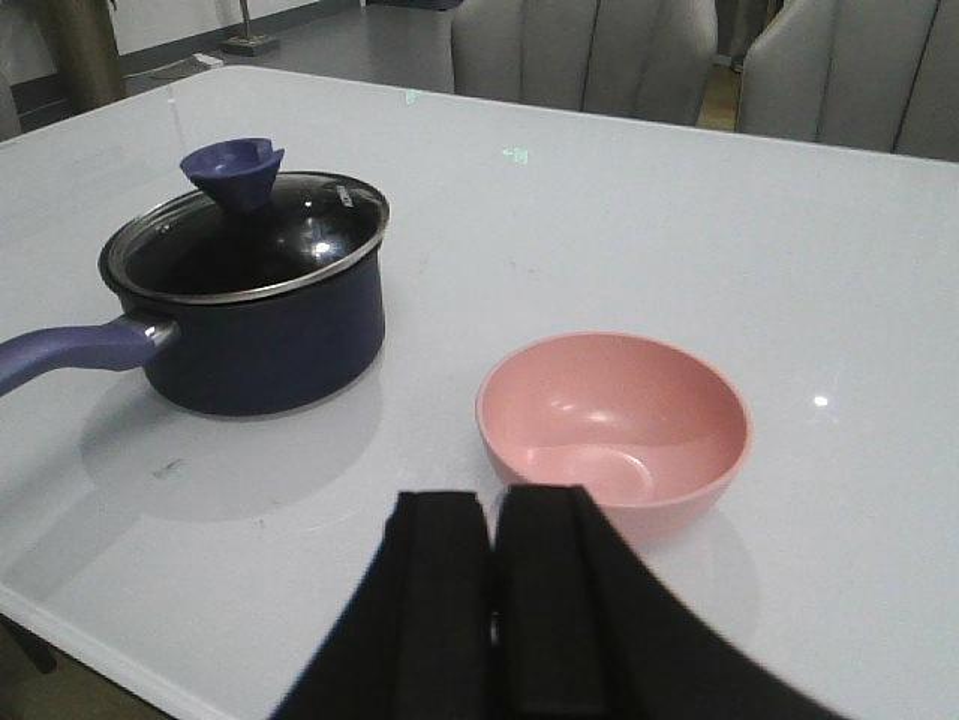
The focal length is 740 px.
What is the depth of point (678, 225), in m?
0.665
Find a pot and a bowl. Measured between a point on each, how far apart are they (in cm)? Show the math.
Pot: at (218, 273), depth ≈ 46.2 cm
Bowl: at (615, 413), depth ≈ 42.7 cm
Gap in the image plane ≈ 25.6 cm
Depth gap = 46.2 - 42.7 = 3.5 cm
Distance = sqrt(gap in the image plane^2 + depth gap^2) = sqrt(25.6^2 + 3.5^2) = 25.8 cm
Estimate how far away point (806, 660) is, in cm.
32.0
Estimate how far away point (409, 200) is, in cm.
72.4
